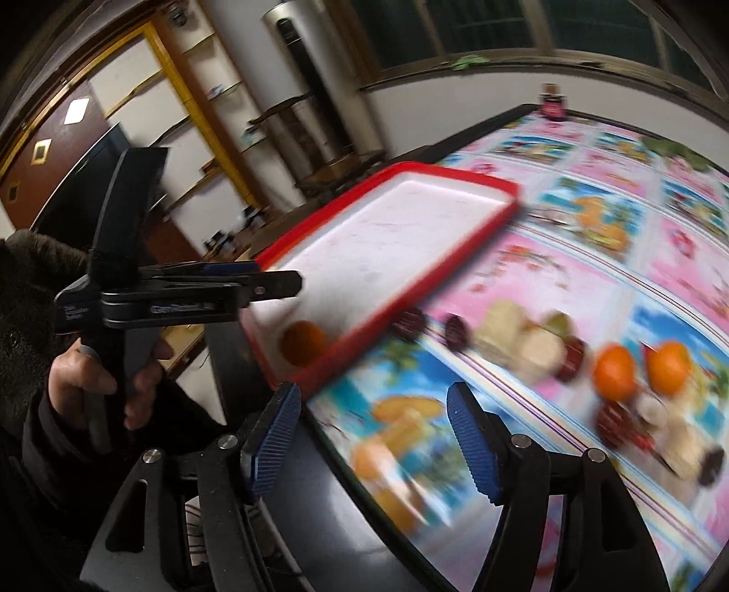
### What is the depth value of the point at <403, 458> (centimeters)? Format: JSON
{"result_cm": 15.5}

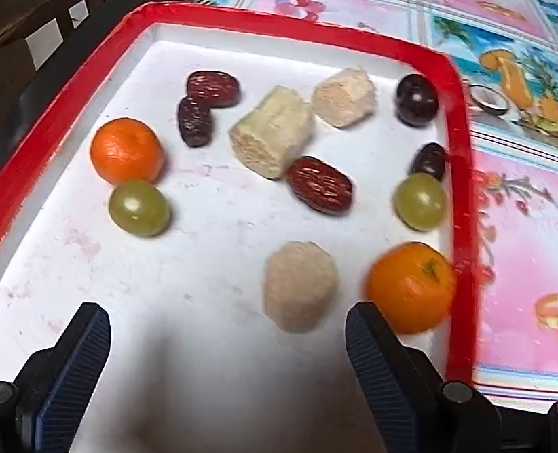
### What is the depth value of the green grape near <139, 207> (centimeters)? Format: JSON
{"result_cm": 16.6}

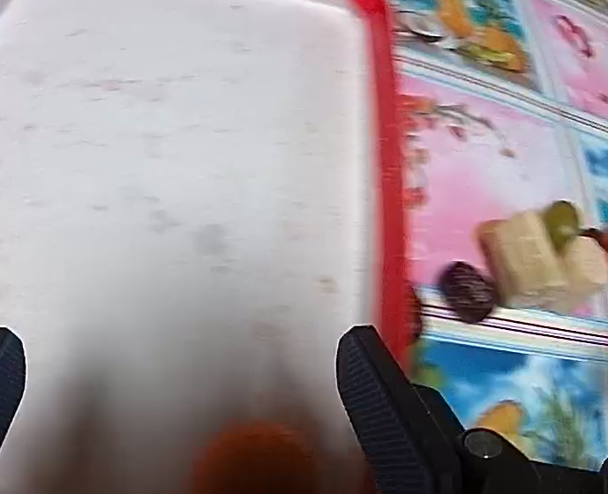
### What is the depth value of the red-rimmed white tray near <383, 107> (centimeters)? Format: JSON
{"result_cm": 24.1}

